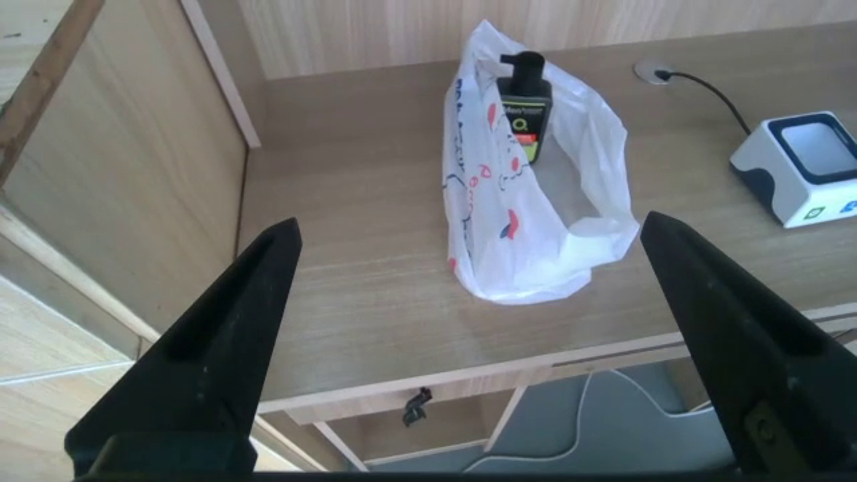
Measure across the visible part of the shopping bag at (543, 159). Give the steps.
Actual size ≈ 21.1 cm
Endpoints: (442, 168), (625, 153)
Apparent size = √((625 - 442)² + (168 - 153)²) = 184 px
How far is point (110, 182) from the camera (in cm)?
27.1
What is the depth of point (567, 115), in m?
0.549
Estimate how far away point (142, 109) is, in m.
0.319
